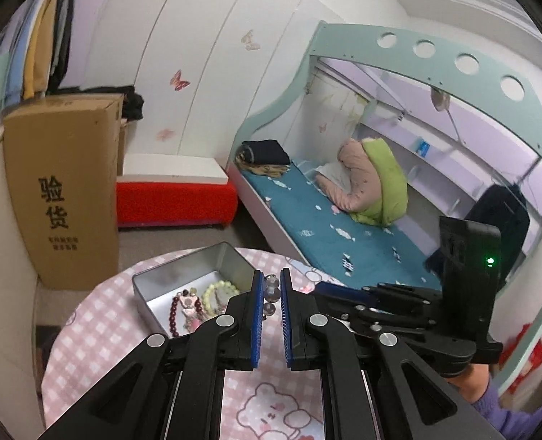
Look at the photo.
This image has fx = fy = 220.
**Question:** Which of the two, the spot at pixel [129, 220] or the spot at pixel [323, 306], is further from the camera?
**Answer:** the spot at pixel [129, 220]

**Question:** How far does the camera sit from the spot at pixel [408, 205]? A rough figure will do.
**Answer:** ~1629 mm

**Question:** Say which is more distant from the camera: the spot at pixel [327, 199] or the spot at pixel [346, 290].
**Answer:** the spot at pixel [327, 199]

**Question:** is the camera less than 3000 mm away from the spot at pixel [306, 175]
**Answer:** yes

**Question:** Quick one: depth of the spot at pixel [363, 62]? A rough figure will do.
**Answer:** ~929 mm

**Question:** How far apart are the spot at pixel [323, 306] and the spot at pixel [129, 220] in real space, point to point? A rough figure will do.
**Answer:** ~1254 mm

